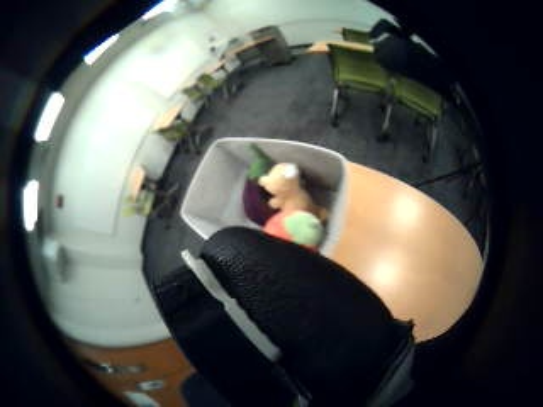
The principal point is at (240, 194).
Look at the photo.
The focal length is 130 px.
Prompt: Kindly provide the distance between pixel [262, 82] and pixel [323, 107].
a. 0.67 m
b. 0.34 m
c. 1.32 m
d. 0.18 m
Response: c

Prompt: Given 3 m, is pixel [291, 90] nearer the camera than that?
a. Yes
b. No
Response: a

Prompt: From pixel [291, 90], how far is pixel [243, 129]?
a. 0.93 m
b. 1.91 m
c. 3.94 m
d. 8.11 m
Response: a

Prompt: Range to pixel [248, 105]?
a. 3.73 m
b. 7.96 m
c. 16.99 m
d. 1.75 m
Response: d

